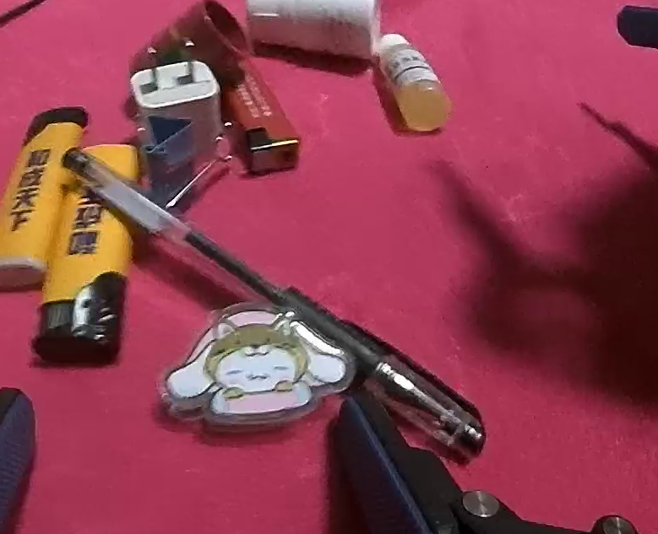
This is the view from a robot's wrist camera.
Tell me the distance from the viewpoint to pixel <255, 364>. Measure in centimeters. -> 11 centimeters.
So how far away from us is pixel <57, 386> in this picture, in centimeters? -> 12 centimeters.
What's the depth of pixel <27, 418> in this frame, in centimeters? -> 10 centimeters.
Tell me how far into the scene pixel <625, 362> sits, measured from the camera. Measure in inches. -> 6 inches.
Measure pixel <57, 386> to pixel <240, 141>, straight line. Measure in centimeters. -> 11 centimeters.
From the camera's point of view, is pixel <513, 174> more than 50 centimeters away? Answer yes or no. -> No.
